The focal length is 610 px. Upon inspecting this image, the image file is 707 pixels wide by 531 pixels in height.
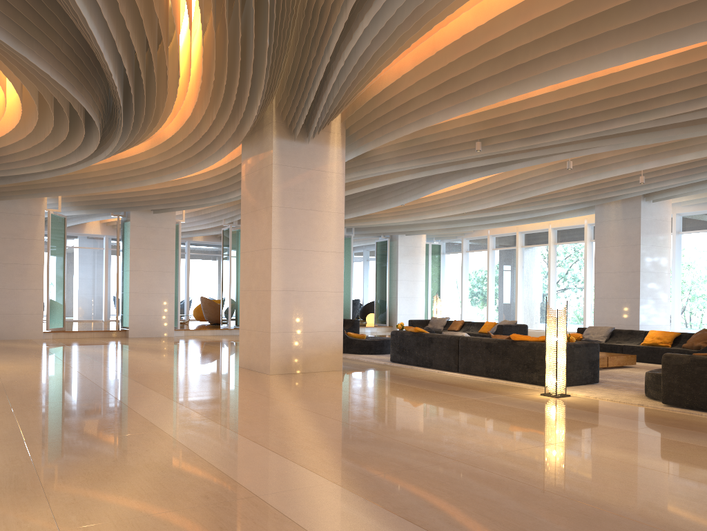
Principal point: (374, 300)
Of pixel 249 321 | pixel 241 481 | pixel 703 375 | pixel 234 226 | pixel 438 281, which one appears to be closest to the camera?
pixel 241 481

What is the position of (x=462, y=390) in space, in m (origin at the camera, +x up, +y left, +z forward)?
(-1.13, -1.11, 7.75)

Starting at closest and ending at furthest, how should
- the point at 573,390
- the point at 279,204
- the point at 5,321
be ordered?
the point at 573,390
the point at 279,204
the point at 5,321

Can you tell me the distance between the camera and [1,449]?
4.45 metres

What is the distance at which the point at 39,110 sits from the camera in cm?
1053

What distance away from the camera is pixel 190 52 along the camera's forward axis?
8005 mm

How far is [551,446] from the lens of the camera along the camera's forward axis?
478cm

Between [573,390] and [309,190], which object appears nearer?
[573,390]

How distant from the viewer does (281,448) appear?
4.60 m

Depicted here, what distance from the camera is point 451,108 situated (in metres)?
7.96

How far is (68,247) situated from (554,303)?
17.8 m

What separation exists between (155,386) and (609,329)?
9.21m

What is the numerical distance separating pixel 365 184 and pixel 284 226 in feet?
14.1

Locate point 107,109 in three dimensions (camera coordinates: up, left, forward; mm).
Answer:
(2921, 4088, 9362)

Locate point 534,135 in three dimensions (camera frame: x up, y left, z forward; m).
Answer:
(2.44, -2.36, 9.05)

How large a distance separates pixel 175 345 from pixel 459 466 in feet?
38.3

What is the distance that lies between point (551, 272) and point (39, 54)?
1611cm

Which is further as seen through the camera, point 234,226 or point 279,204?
point 234,226

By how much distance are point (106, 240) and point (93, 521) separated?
74.6ft

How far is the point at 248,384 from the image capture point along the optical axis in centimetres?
801

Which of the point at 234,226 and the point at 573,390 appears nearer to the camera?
the point at 573,390

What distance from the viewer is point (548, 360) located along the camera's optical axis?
7.36 meters

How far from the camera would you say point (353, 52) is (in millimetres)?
6446
